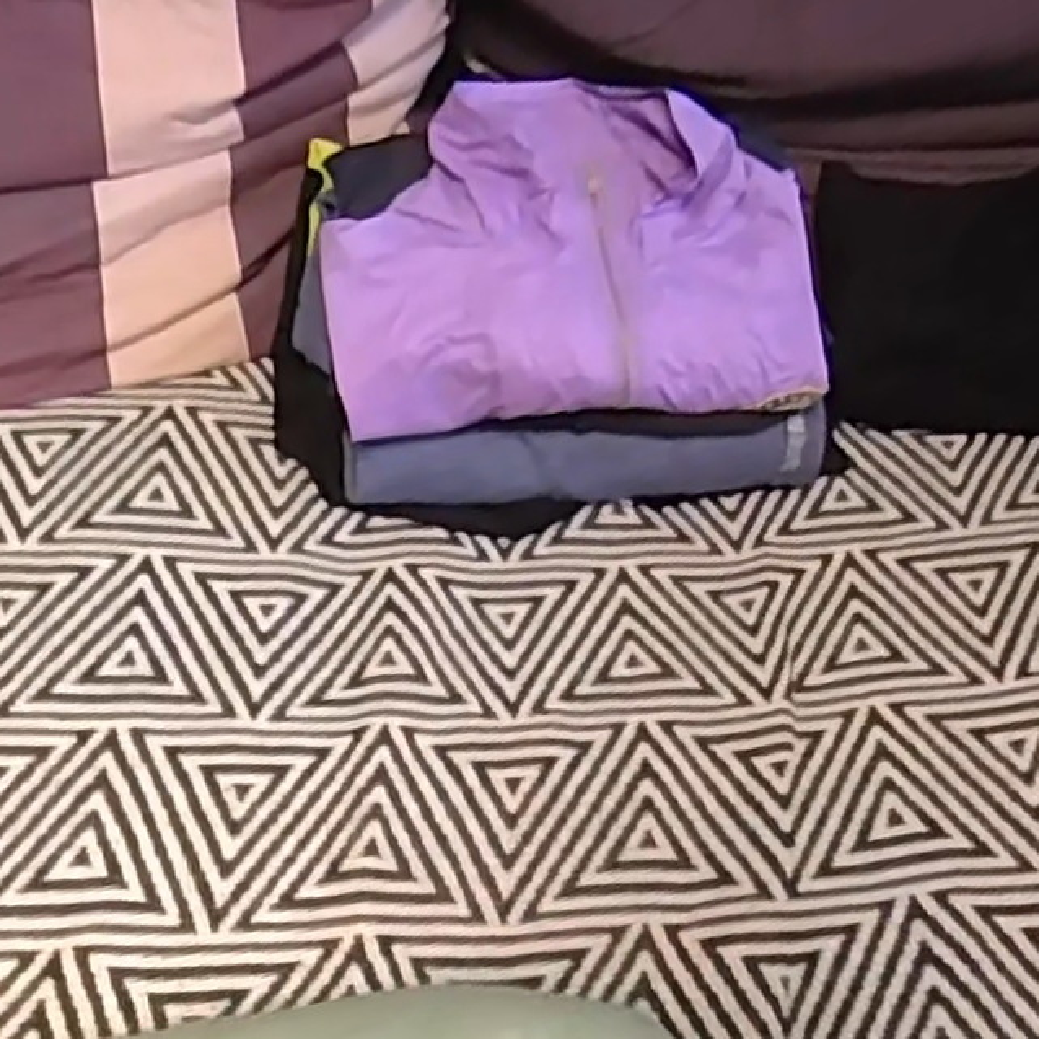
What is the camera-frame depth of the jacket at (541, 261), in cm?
71.0
